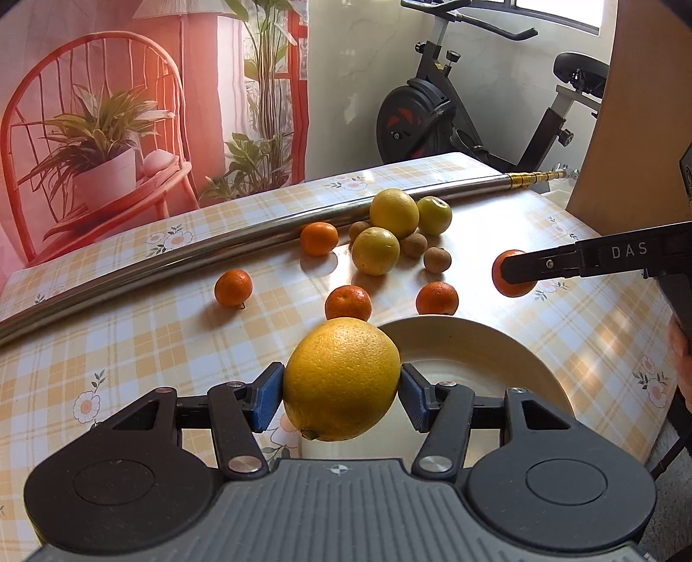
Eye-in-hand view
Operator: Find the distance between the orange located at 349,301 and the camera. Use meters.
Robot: 0.254 m.
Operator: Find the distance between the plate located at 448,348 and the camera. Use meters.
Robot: 0.243 m.
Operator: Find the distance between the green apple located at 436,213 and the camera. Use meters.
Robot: 0.349 m.
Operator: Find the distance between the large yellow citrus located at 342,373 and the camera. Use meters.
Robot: 0.119 m.
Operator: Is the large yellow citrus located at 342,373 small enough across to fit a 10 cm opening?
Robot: Yes.
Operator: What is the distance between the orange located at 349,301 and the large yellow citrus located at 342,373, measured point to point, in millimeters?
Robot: 137 mm.
